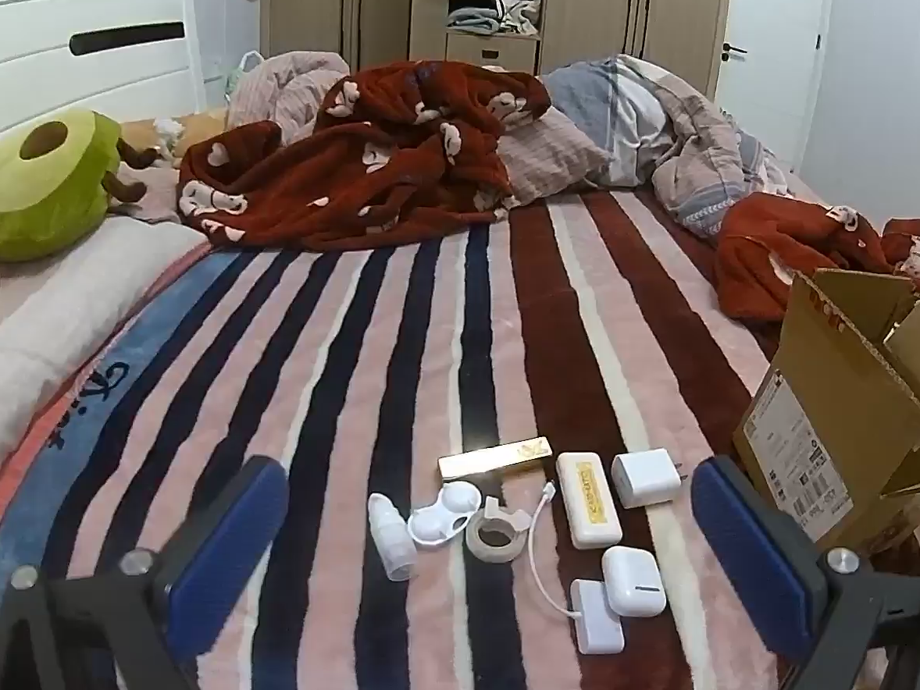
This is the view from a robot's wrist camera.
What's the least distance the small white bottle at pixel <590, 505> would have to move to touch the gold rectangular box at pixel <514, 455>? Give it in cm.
0.9
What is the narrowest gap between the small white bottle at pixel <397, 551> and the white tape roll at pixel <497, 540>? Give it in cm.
3.6
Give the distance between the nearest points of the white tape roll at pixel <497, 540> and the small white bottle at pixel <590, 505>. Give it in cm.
3.3
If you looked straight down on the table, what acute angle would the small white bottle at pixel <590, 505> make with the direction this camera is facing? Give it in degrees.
3
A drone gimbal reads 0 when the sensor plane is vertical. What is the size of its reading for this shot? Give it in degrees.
37
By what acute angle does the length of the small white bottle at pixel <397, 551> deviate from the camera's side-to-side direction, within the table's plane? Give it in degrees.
66
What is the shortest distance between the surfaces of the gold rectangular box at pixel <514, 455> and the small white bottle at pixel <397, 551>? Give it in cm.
4.8
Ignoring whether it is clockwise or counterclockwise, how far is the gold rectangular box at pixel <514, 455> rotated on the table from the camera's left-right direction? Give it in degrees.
14
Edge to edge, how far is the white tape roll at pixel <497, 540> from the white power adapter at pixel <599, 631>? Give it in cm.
4.4
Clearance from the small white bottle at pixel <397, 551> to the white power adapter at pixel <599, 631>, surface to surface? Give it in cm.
10.4
